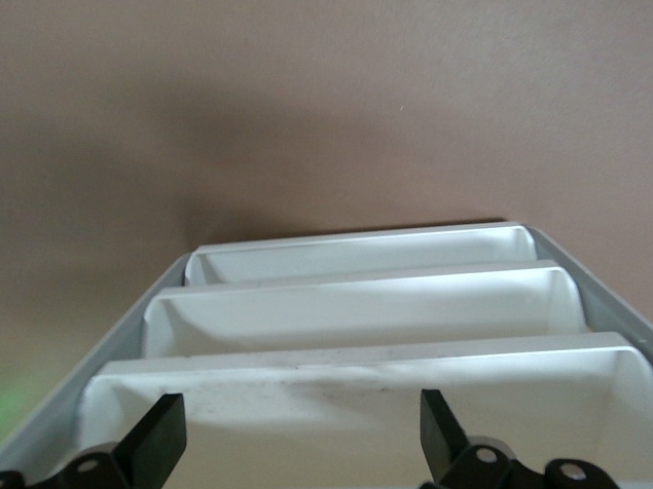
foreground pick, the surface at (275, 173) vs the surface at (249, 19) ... the surface at (249, 19)
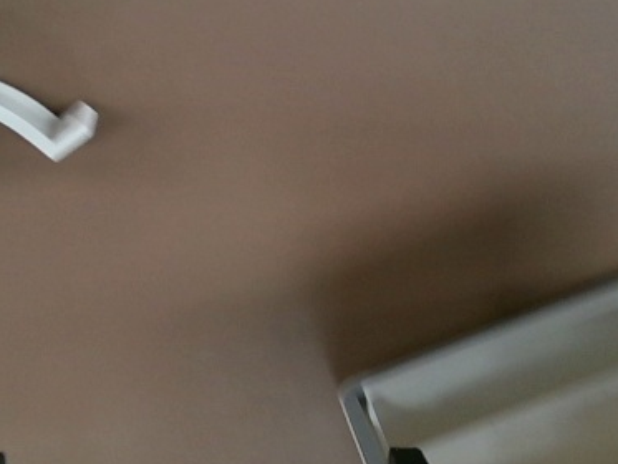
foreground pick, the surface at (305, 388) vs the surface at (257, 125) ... the surface at (257, 125)
